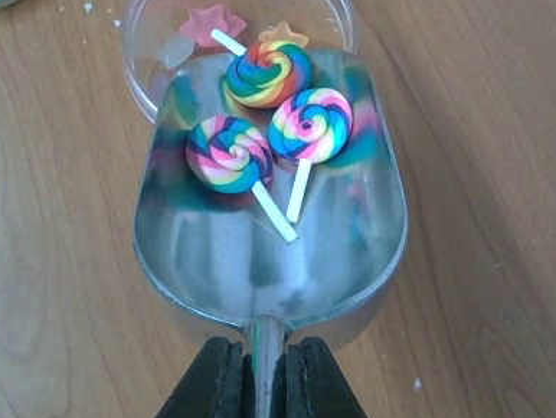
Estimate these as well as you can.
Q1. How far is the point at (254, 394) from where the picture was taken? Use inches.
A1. ~3.2 in

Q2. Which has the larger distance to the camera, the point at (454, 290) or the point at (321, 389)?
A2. the point at (454, 290)

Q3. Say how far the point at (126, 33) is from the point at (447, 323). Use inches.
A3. ~6.9 in

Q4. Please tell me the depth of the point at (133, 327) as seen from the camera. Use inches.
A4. ~9.0 in

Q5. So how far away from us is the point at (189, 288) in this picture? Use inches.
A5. ~4.4 in

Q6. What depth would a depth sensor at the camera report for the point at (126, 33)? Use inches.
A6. ~7.7 in

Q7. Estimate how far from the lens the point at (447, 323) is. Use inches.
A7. ~9.7 in

